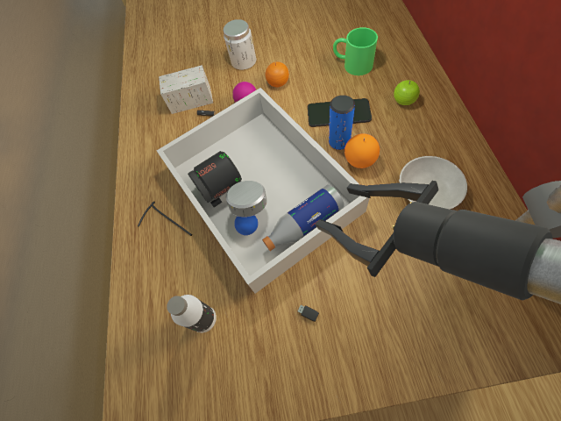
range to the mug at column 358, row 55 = 34.3 inches
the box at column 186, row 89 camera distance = 34.6 inches
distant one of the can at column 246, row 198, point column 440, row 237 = the can at column 246, row 198
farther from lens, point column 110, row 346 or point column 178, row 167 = point column 178, row 167
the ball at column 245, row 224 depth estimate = 27.6 inches
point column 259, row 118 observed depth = 35.1 inches
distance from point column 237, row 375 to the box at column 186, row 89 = 27.5 inches
